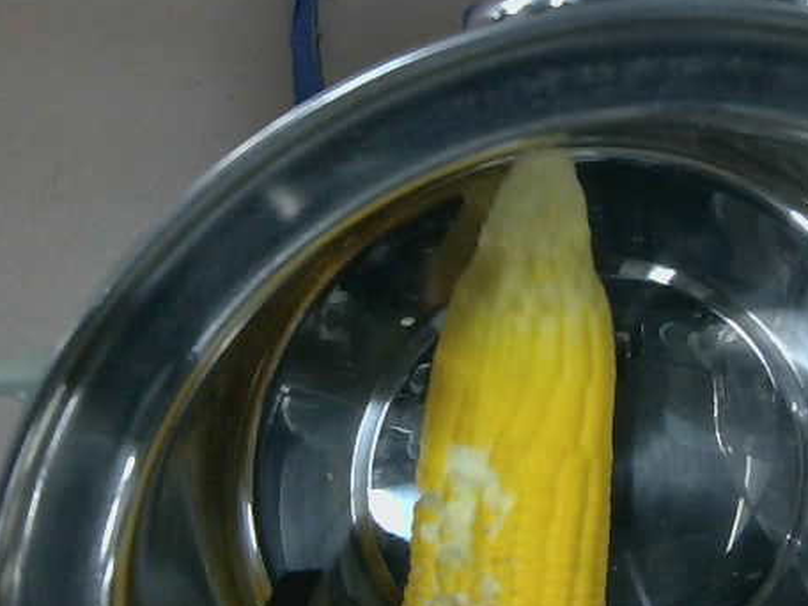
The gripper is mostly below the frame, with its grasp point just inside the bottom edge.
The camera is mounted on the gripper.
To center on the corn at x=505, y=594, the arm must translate left.
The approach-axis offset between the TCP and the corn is 0.030 m.
